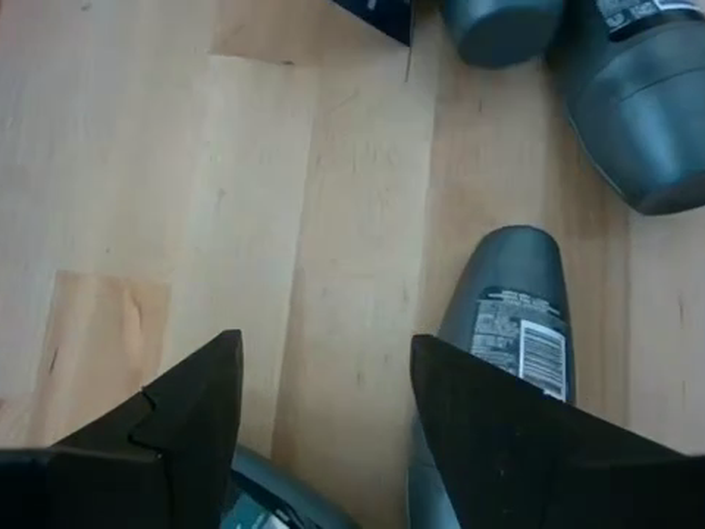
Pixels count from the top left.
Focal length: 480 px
From the tips of the fingers, how far is it to the grey oval bottle at (513, 318)? [centimetres] Use a full sentence. -> The gap between the jaw tips and the grey oval bottle at (513, 318) is about 7.0 cm.
